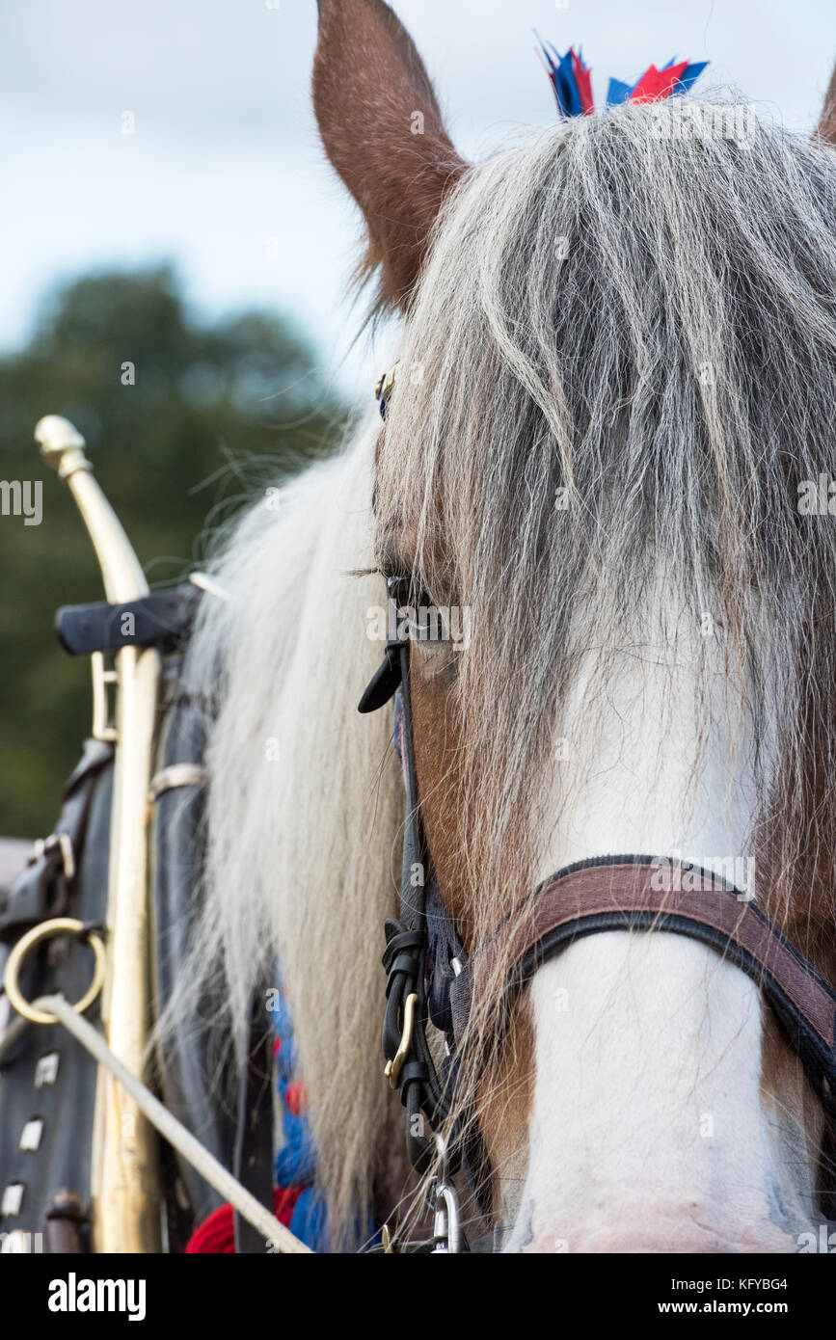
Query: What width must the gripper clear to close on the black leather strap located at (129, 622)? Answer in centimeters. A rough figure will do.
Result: ~4 centimeters
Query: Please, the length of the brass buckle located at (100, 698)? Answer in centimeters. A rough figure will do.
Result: ~7 centimeters
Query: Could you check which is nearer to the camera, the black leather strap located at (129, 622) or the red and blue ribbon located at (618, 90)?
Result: The red and blue ribbon
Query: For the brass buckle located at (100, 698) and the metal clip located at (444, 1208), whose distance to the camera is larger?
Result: The brass buckle
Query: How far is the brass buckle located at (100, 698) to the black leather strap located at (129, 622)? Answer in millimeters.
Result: ~68 millimeters
